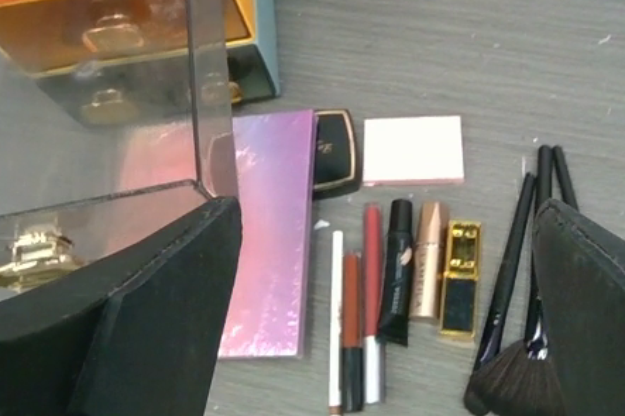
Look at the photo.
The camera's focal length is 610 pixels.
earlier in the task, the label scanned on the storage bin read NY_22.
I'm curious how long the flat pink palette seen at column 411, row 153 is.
About 2.9 inches.
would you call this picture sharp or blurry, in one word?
blurry
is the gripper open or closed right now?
it's open
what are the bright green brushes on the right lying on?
the brushes on the right are actually black, and they're lying on a grey surface.
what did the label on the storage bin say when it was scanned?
the storage bin's label read NY_22.
